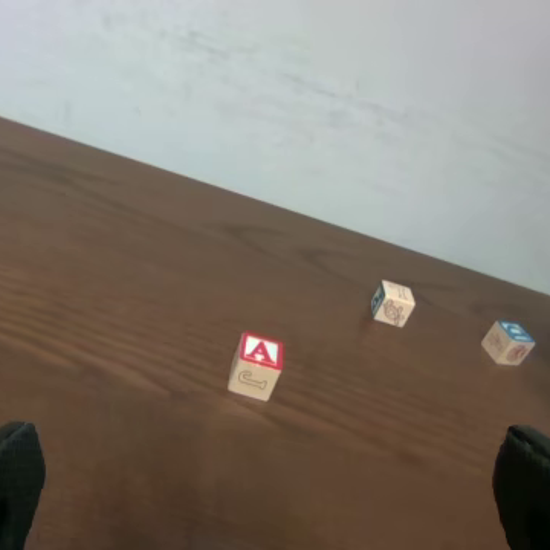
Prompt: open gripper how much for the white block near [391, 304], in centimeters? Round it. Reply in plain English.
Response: To fit around the white block near [391, 304], the fingers should spread 4 centimeters.

